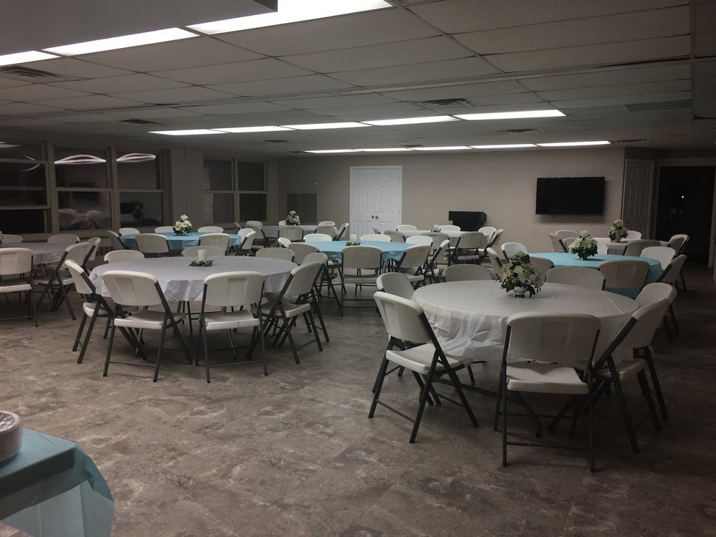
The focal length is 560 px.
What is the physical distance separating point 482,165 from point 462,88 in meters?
7.99

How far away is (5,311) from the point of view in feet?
21.9

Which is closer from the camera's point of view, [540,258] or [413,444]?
[413,444]

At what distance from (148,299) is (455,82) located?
121 inches

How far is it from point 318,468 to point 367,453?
317 mm

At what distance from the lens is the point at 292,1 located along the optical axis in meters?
2.86

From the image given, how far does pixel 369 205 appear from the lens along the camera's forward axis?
561 inches

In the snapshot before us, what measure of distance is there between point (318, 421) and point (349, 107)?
3.85m

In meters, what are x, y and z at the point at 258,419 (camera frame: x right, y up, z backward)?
(-0.64, -0.97, -3.58)

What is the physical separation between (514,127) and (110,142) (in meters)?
7.30

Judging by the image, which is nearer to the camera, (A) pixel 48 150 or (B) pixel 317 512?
(B) pixel 317 512

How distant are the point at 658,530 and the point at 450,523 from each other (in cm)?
90

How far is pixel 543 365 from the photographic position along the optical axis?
3.39 metres

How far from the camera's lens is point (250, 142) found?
10727 mm

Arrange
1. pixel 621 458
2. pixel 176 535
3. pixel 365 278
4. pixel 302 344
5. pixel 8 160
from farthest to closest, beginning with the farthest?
pixel 8 160 > pixel 365 278 > pixel 302 344 > pixel 621 458 > pixel 176 535

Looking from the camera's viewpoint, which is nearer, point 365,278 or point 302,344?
point 302,344

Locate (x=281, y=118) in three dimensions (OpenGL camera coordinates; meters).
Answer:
(-0.98, 1.93, -7.15)

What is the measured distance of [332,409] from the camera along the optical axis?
375cm

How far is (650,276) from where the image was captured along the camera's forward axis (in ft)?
19.1

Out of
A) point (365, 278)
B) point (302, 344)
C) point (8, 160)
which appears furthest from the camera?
point (8, 160)

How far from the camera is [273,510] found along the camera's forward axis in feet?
8.39

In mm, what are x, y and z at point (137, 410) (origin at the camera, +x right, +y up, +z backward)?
(-1474, -948, -3713)

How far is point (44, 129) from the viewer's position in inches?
346
